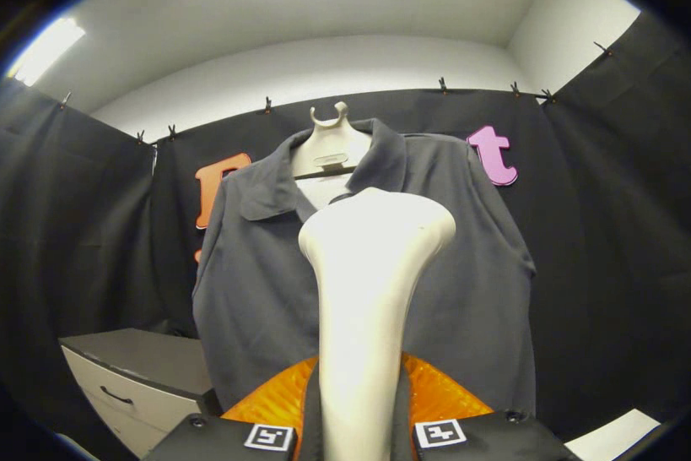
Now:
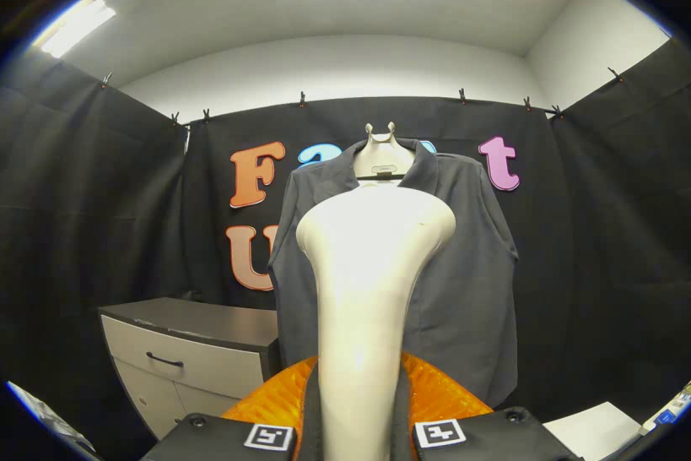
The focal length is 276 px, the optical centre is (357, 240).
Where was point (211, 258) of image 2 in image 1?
[184, 284]
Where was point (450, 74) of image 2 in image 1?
[429, 68]
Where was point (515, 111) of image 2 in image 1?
[502, 98]
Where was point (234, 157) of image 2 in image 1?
[198, 173]
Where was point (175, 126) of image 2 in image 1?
[142, 145]
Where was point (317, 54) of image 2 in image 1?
[287, 61]
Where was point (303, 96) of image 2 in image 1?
[268, 102]
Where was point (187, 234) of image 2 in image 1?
[158, 259]
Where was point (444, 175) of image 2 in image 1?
[415, 160]
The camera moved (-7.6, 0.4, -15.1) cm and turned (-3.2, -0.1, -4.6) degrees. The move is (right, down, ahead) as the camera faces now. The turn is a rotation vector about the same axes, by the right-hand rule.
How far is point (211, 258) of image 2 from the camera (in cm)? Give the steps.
Same point in image 1: (184, 284)
Lens distortion: too large to triangulate
Depth ≈ 120.8 cm
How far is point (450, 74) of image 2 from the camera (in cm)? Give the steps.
Same point in image 1: (429, 68)
Lens distortion: too large to triangulate
Depth ≈ 154.1 cm
